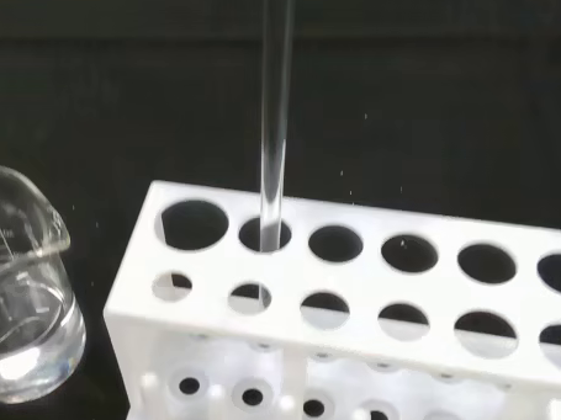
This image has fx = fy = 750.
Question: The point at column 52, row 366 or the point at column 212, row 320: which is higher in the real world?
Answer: The point at column 212, row 320

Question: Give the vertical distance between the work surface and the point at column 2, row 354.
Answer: 4.0cm

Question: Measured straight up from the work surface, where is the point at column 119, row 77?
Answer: 0.0cm

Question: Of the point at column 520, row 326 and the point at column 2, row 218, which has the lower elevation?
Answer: The point at column 2, row 218

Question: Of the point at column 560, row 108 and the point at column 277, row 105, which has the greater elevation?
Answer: The point at column 277, row 105

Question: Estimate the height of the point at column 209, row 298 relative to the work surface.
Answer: 8.8cm

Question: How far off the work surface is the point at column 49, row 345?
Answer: 3.2cm

